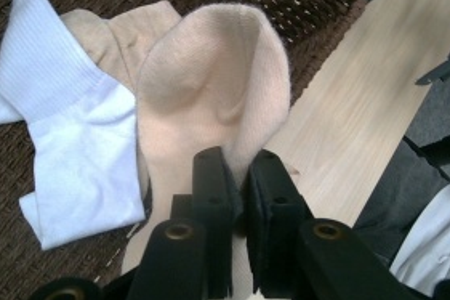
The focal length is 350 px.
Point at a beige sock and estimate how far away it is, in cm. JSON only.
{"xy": [213, 85], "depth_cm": 11.6}
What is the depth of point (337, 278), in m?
0.06
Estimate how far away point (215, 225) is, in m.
0.08
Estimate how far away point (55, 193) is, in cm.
26.5
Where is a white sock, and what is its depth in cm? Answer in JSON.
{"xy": [74, 103], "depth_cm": 27.4}
